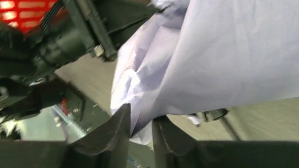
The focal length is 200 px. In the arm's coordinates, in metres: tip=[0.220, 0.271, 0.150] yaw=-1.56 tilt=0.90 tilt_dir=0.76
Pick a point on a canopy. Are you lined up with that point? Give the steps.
Canopy: pixel (225, 50)
Where the gripper would land if it went straight down: (212, 79)
Offset right in the image ≈ 0.049 m
Offset up in the image ≈ 0.046 m
Image right, in the arm's axes = (cos(yaw), sin(yaw)) = (cos(-1.56), sin(-1.56)) = (0.011, -1.000)
Image up, in the arm's axes = (-sin(yaw), cos(yaw)) = (1.000, 0.011)
Move = offset right × image right + offset up × image up = 0.049 × (0.011, -1.000) + 0.046 × (1.000, 0.011) = (0.047, -0.048) m
Goal = tip + move = (0.220, 0.271) + (0.047, -0.048) = (0.267, 0.223) m
Length of the move = √(0.047² + (-0.048)²) = 0.067 m
Lined up (within 0.02 m)? 0.067 ≥ 0.02, so no
